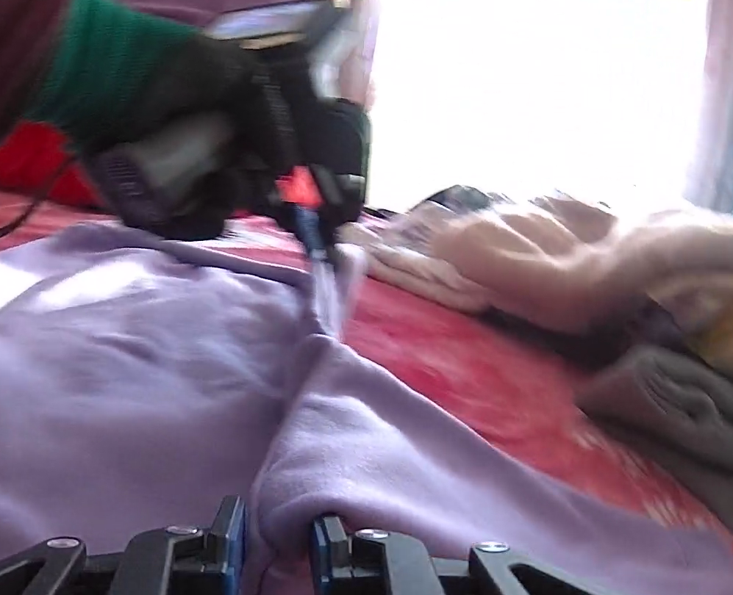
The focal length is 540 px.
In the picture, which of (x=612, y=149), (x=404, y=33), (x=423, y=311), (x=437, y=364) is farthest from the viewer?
(x=612, y=149)

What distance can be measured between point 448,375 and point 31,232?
436mm

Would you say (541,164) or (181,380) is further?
(541,164)

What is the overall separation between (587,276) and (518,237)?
0.12 meters

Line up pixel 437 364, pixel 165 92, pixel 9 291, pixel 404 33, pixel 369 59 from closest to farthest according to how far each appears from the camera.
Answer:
1. pixel 165 92
2. pixel 9 291
3. pixel 437 364
4. pixel 369 59
5. pixel 404 33

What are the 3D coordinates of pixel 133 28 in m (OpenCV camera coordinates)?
(-0.094, -0.122, 0.205)

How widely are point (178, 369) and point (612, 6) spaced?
3688 millimetres

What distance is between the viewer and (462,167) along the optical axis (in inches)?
133.32

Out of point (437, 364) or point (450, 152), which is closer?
point (437, 364)

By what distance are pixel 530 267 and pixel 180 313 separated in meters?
0.35

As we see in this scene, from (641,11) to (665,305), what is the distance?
3.44m

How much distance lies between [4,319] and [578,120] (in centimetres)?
349.1

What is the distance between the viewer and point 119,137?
0.702 feet

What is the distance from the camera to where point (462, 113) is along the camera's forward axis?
3.27 metres

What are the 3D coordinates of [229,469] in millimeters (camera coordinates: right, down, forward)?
(-62, 79, 238)

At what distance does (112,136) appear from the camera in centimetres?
21.3

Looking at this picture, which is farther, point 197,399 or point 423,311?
point 423,311

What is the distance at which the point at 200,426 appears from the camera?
260 mm

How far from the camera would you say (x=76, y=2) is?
0.588 feet

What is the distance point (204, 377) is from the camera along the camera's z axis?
1.008ft

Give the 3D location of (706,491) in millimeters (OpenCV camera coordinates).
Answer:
(281, 138, 363)

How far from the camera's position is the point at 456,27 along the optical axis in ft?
9.80

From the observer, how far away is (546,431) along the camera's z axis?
38.9 cm
